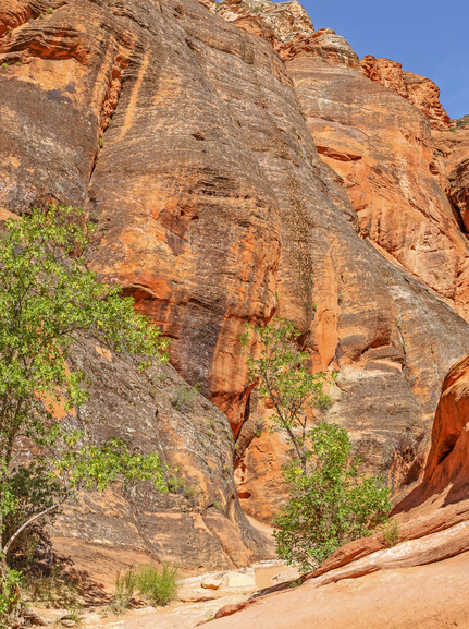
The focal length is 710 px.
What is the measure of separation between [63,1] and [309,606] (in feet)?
84.8

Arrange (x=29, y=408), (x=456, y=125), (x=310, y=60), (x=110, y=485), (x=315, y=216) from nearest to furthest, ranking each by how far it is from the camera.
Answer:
(x=29, y=408), (x=110, y=485), (x=315, y=216), (x=310, y=60), (x=456, y=125)

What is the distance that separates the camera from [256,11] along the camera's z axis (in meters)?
55.2

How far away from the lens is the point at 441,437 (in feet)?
51.8

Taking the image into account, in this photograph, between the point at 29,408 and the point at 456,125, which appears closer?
the point at 29,408

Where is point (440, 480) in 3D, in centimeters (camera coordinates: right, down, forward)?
(457, 366, 1526)

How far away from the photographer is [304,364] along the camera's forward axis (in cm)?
2840

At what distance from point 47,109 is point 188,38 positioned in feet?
38.5

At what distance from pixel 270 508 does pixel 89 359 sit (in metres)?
10.4

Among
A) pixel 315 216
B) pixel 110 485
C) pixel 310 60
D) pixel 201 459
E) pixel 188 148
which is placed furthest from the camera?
pixel 310 60

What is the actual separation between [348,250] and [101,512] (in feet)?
69.5

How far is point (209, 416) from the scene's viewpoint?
22.2 metres

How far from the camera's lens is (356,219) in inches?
1550

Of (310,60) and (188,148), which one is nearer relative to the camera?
(188,148)

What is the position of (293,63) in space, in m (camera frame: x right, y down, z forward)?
(3.95, -16.28, 49.71)

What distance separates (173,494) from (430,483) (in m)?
6.33

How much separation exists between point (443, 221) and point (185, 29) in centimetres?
1857

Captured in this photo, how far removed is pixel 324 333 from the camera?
102 feet

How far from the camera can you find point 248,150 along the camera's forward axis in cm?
2991

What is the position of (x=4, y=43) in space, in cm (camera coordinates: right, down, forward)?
(-799, -930, 2671)

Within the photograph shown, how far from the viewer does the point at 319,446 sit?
13690 millimetres

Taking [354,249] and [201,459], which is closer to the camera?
[201,459]

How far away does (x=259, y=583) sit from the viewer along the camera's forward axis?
15.2 meters
